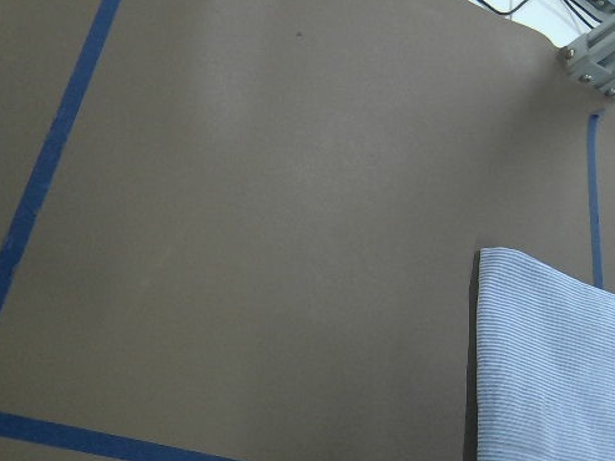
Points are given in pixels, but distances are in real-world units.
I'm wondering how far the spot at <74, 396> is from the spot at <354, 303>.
16.4 centimetres
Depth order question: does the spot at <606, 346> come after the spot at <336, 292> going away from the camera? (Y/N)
Y
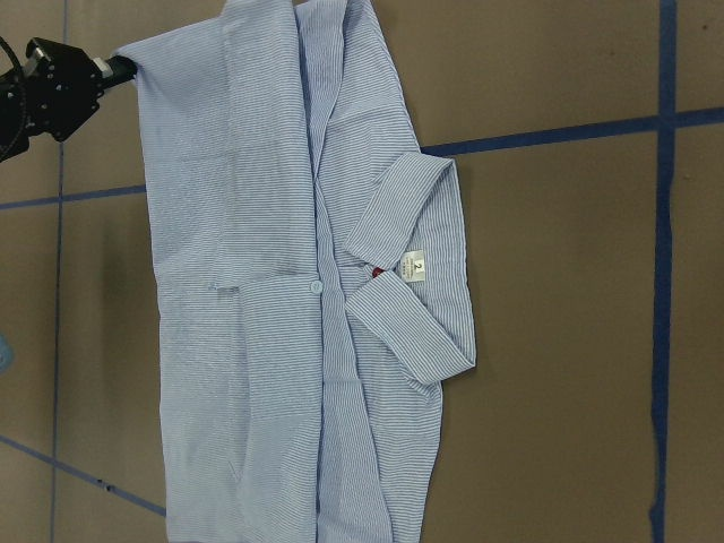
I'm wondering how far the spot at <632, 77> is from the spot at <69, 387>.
78.3 centimetres
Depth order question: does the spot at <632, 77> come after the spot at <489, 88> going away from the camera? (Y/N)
N
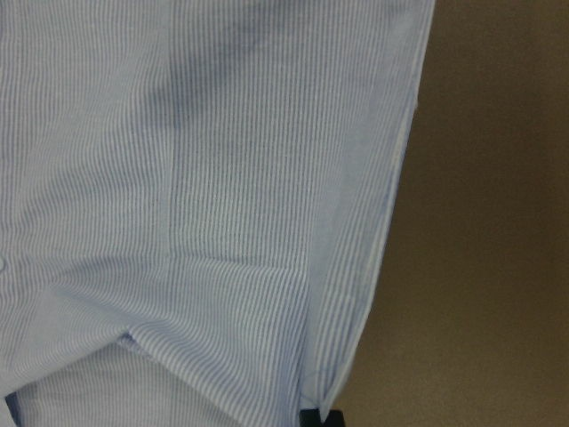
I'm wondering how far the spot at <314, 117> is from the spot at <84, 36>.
14.0 centimetres
